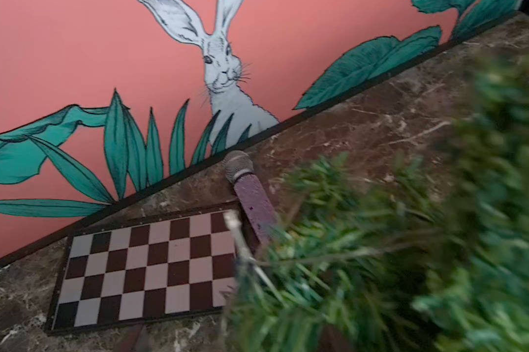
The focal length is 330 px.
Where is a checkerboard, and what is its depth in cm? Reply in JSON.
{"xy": [155, 270], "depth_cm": 46.3}
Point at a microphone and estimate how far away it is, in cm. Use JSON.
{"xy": [240, 172], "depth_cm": 52.0}
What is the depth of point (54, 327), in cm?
44.5
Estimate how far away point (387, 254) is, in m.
0.146
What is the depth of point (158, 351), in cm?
42.6
